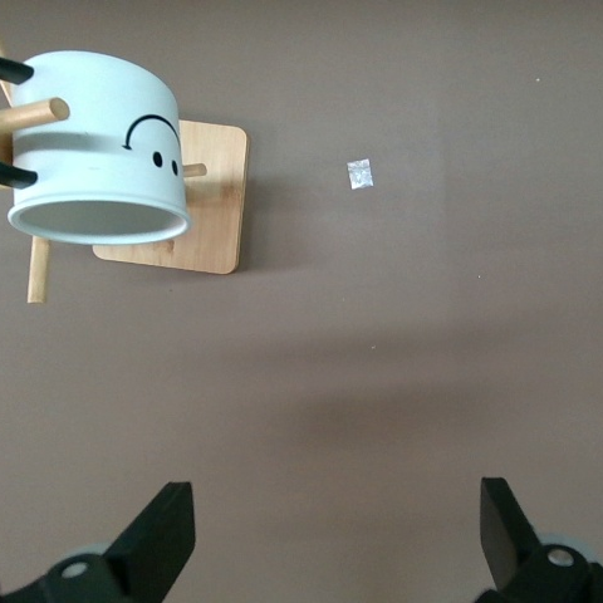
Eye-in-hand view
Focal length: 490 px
The fingertips would draw level with the wooden block located at (209,248) after a forward move of 38.4 centimetres.
Taken left-right from the claw, the wooden block located at (209,248) is located 16.9 centimetres to the left.
With respect to the fingers, the white black-handled mug located at (94,176) is located on the left.
The distance between the lens and the white black-handled mug located at (94,176) is 25.1 centimetres.
